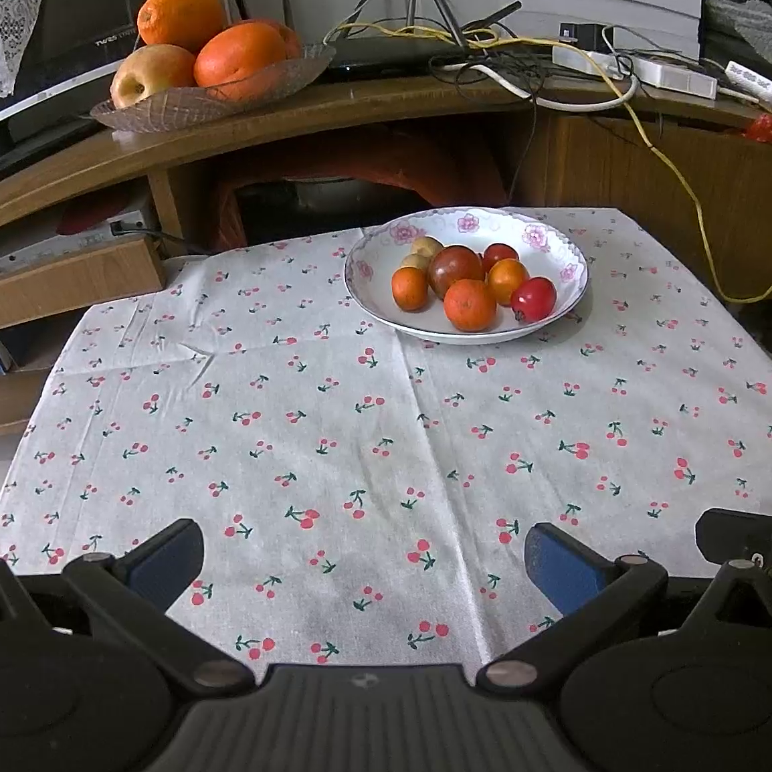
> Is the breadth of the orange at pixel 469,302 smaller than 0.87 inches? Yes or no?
No.
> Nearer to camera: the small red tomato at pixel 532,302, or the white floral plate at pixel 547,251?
The small red tomato.
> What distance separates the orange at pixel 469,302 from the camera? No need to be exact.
Approx. 13 inches.
